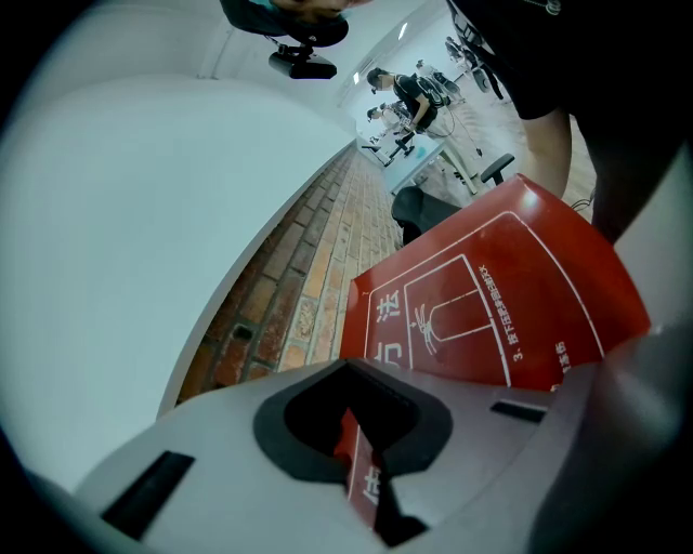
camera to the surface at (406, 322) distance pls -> 11.8 cm
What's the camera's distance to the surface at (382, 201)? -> 131.3 cm
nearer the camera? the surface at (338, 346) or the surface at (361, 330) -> the surface at (361, 330)
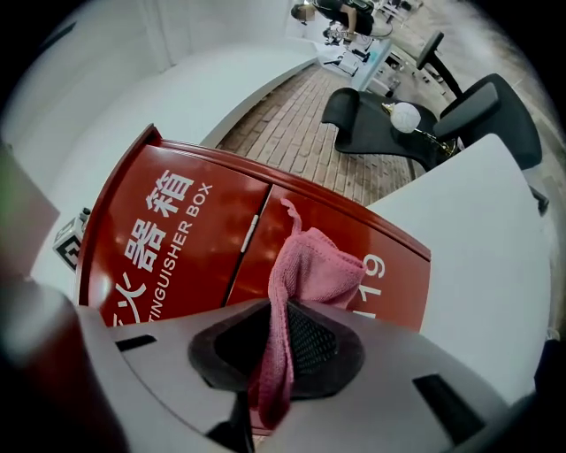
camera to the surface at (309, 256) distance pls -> 11.5 cm
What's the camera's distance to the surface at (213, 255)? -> 11.2 cm
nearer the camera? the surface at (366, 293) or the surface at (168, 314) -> the surface at (168, 314)
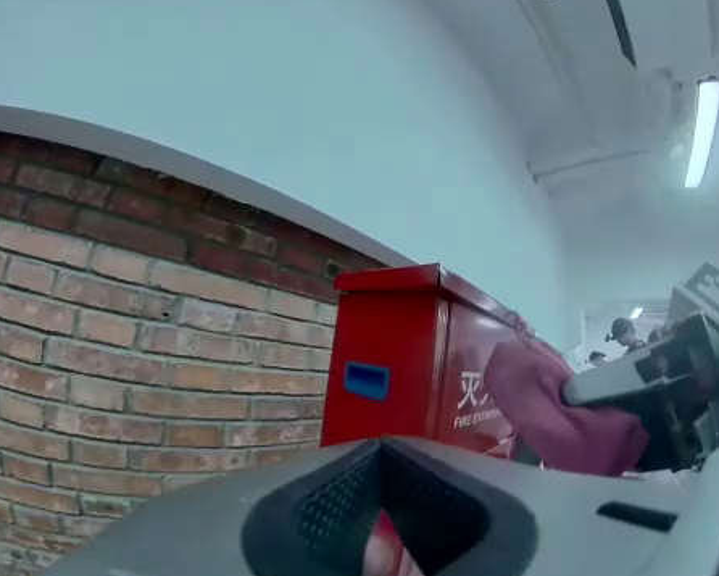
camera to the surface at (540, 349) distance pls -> 17.5 cm
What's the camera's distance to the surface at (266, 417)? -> 47.9 cm
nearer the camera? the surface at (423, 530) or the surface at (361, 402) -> the surface at (423, 530)
